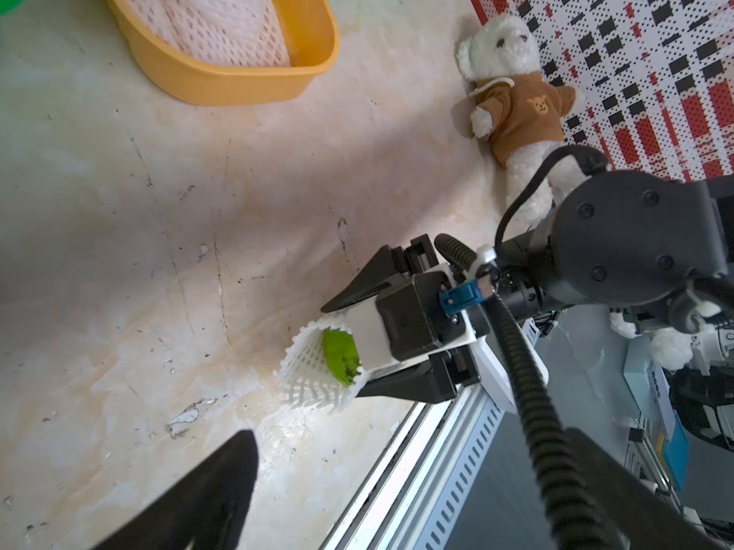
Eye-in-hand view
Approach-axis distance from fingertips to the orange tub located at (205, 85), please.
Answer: 8.0 inches
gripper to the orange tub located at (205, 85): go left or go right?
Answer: Left
